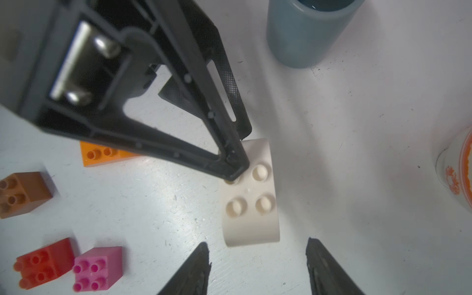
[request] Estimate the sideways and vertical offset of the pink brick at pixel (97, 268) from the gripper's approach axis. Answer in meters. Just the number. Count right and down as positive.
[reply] (-0.150, 0.083)
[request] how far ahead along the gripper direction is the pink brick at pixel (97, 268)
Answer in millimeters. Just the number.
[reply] 35
